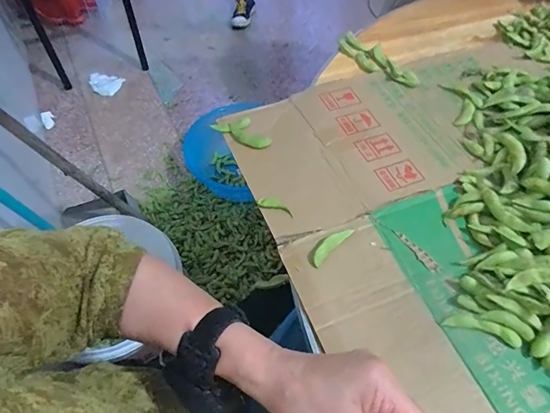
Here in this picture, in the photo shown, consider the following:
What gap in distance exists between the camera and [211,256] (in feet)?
3.79

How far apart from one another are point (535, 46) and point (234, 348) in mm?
699

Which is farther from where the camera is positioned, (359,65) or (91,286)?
(359,65)

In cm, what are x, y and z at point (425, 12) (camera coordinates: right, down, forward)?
(27.6, -35.6, 70.7)

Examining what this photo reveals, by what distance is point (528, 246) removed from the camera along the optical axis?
0.40 m

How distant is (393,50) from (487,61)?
0.15 m

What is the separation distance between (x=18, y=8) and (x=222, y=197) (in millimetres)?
1549

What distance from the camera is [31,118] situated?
64.66 inches

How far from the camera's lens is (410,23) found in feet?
2.28

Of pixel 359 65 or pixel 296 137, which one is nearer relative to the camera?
pixel 296 137

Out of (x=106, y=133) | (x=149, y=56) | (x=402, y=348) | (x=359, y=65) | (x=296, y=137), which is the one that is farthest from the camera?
(x=149, y=56)

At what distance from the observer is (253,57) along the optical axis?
188.7 centimetres

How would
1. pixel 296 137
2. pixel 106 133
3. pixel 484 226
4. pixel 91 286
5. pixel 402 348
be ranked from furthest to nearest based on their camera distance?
pixel 106 133 > pixel 296 137 > pixel 484 226 > pixel 402 348 > pixel 91 286

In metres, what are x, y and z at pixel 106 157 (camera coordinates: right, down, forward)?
(-0.675, -0.198, 1.544)

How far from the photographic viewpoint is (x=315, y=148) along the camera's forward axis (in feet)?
1.68

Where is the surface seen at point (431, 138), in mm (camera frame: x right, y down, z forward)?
(213, -92, 524)

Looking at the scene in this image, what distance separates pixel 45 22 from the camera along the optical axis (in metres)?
1.95

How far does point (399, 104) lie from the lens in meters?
0.56

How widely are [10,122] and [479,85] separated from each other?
0.96m

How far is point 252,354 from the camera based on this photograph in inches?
11.20

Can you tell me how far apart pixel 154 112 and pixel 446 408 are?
5.342 ft

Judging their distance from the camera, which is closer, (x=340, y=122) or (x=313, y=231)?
(x=313, y=231)

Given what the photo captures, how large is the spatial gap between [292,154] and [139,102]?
56.26 inches
